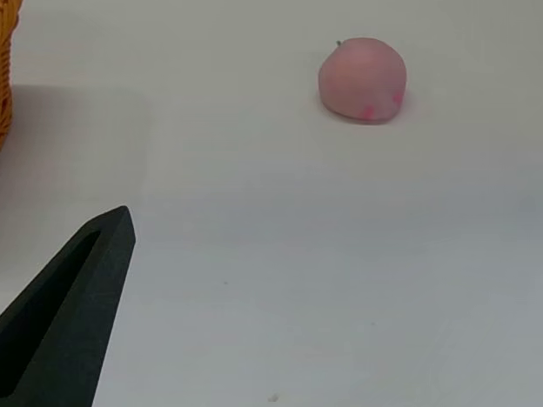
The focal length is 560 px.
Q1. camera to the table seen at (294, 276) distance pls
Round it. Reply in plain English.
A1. From where the picture was taken, the table seen at (294, 276) is about 31 cm away.

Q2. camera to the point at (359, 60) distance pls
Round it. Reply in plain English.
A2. From where the picture was taken, the point at (359, 60) is about 40 cm away.

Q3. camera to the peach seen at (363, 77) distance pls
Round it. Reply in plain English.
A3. From where the picture was taken, the peach seen at (363, 77) is about 40 cm away.

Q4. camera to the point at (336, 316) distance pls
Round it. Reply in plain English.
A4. From where the picture was taken, the point at (336, 316) is about 29 cm away.

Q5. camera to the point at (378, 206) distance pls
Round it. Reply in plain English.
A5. From where the picture was taken, the point at (378, 206) is about 35 cm away.

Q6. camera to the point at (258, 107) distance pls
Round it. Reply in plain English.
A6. From where the picture was taken, the point at (258, 107) is about 43 cm away.

